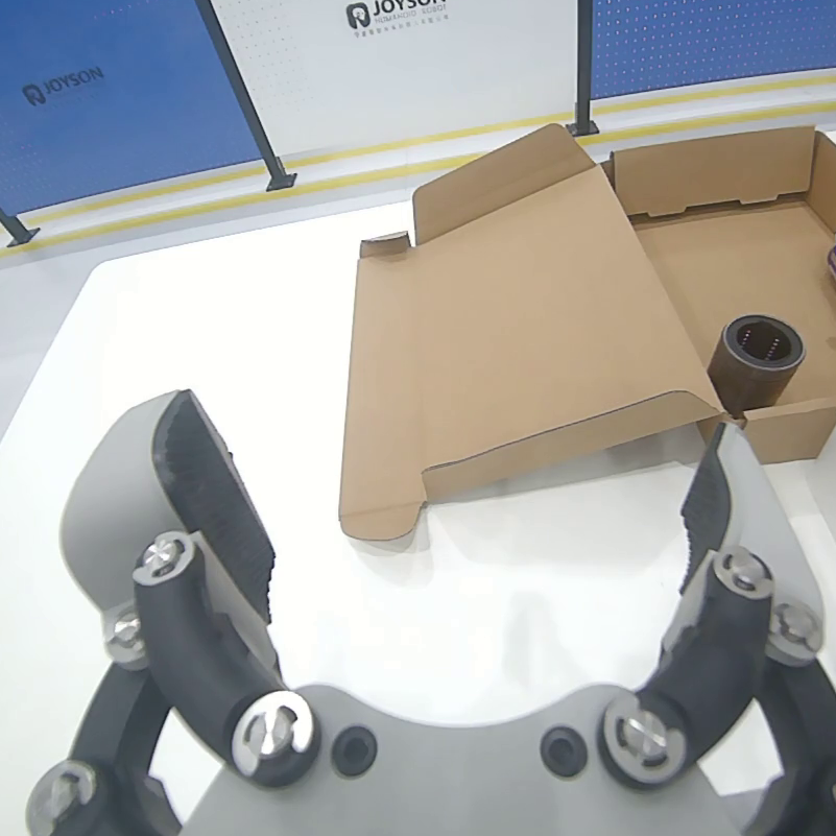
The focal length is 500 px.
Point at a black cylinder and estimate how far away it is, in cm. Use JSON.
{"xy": [757, 355], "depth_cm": 34.0}
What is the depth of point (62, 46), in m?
1.954
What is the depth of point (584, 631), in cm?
29.9
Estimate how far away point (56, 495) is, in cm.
42.2
